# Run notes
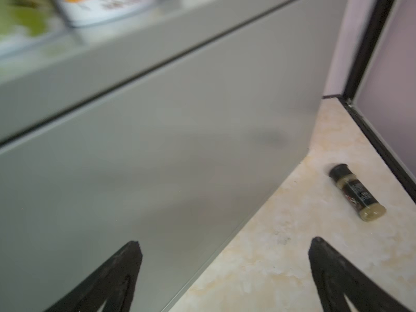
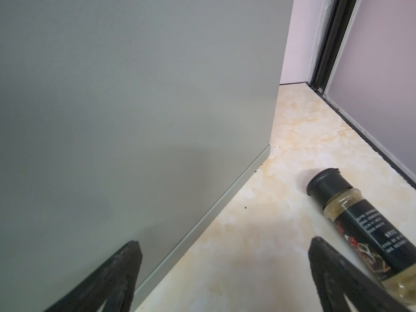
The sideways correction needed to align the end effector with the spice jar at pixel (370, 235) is 5 inches right.
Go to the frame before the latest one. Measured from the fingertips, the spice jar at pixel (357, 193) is 14 inches away.
